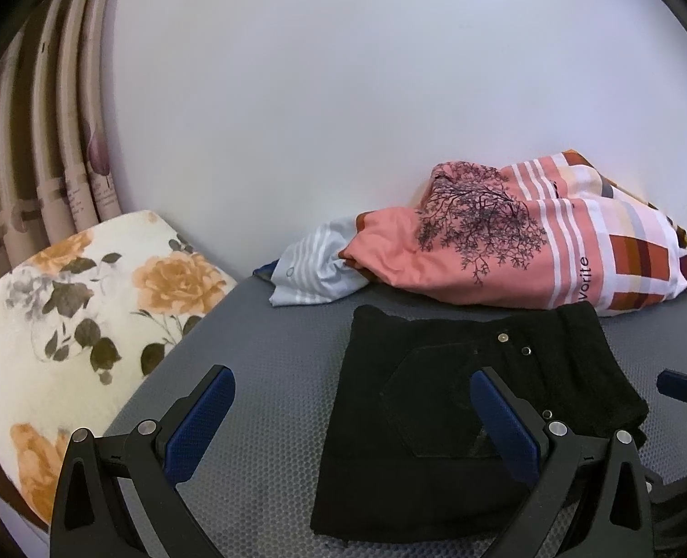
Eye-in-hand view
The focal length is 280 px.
I'd like to know the distance between the white wall at (x=350, y=114) and the point at (x=357, y=431). Use cm. Just the number. If it isn't there, say "skip".

44.4

